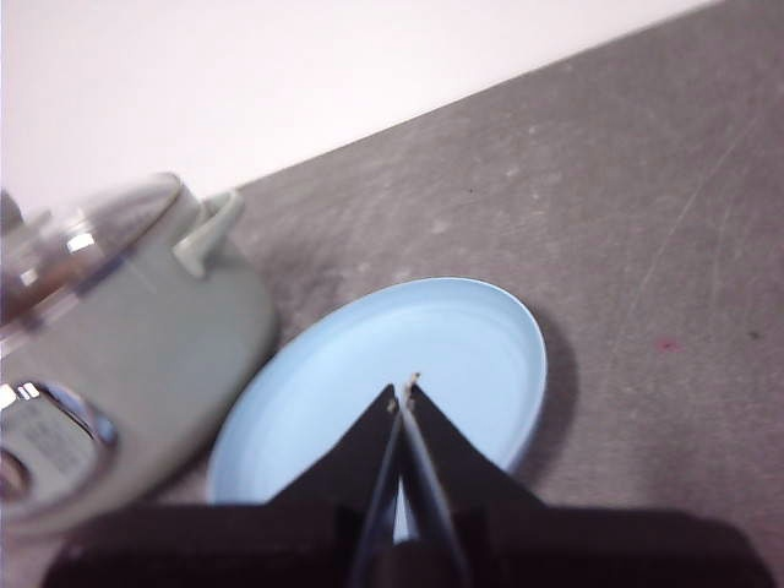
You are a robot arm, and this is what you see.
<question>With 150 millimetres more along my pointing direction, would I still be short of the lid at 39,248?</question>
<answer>Yes</answer>
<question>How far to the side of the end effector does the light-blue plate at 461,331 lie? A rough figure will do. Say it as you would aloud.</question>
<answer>Right thirty-seven millimetres</answer>
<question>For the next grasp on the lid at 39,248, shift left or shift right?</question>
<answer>Left</answer>
